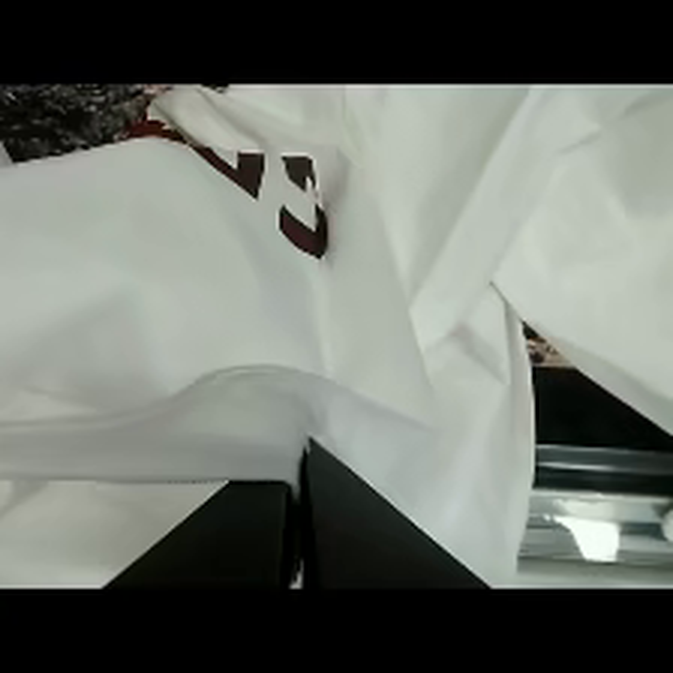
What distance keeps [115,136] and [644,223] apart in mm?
249

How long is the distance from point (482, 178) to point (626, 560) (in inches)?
8.67

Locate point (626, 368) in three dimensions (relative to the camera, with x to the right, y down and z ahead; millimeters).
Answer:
(164, -2, 339)

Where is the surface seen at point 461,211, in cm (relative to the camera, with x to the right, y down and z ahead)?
(7.5, -7.2, 30.9)

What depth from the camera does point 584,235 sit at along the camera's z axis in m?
0.321

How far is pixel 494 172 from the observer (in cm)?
30.2

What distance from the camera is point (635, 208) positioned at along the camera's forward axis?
0.315 m

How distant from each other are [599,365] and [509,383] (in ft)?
0.145

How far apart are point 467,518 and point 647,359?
12.0 centimetres

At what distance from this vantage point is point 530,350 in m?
0.342

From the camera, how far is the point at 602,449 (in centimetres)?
35.5

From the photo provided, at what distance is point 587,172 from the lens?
0.311 m

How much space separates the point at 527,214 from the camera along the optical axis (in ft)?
1.033

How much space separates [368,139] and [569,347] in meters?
0.140

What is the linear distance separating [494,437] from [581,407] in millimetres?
46

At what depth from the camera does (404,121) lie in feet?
1.015

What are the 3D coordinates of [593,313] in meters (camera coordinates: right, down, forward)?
(0.145, -0.028, 0.332)

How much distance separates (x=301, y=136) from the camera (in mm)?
315
